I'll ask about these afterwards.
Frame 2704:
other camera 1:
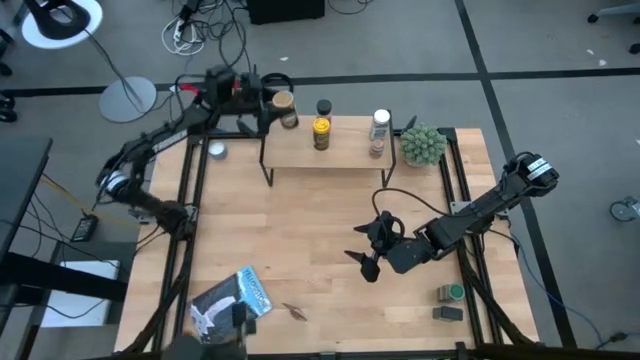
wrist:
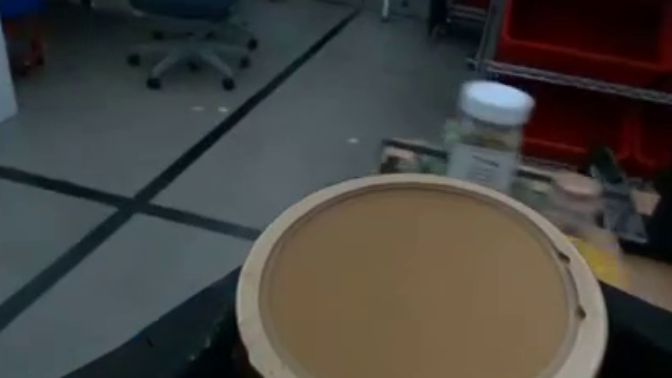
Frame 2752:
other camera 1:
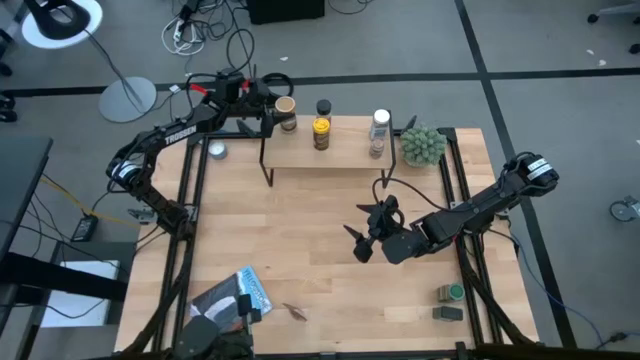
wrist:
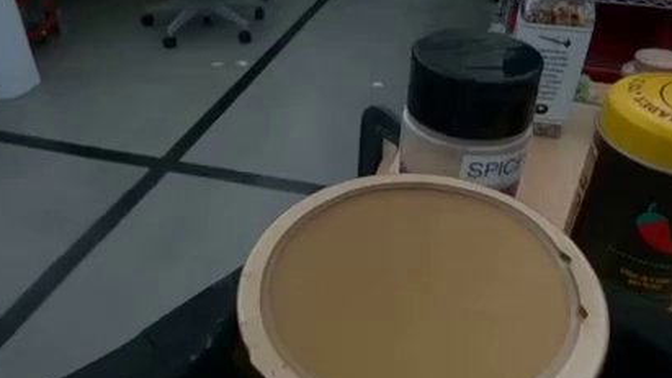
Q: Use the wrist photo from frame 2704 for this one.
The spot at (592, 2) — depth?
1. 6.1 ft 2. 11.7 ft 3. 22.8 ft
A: 1
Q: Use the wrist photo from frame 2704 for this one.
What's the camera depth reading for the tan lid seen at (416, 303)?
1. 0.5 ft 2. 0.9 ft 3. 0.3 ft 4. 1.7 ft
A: 3
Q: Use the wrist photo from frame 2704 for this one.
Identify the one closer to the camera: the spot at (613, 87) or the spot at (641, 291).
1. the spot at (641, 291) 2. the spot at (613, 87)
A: 1
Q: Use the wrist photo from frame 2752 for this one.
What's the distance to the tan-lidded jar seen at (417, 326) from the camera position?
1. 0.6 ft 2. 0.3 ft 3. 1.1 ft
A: 2
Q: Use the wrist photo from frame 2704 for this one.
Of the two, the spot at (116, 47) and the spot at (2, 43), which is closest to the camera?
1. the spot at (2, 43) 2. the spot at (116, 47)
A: 1
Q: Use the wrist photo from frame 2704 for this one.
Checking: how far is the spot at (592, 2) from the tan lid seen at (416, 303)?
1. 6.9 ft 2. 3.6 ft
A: 1
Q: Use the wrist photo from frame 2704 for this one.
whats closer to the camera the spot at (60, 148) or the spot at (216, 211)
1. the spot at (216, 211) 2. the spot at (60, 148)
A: 1
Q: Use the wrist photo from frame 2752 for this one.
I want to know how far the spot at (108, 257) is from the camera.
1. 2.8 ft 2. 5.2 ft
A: 2
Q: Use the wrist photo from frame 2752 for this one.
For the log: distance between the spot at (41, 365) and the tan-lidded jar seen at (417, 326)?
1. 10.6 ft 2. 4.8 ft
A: 2
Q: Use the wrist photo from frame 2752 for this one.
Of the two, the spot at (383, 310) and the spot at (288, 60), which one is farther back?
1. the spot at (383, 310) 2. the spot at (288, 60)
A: 2
